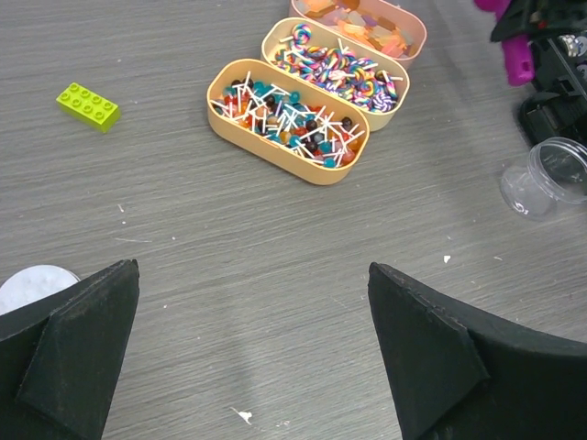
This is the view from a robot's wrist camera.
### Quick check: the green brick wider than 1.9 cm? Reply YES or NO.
YES.

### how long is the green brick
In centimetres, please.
6.9 cm.

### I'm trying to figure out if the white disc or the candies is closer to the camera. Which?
The white disc.

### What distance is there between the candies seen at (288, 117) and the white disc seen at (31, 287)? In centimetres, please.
33.1 cm.

